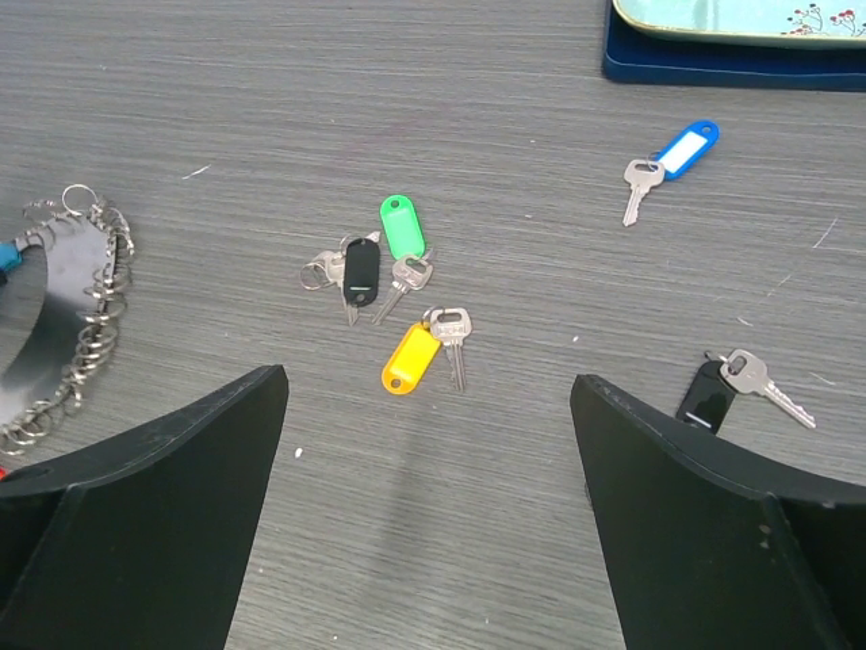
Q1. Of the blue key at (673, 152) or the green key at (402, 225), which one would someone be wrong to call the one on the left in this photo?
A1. The blue key.

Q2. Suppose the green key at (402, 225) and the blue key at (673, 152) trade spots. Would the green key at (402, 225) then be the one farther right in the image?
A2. Yes.

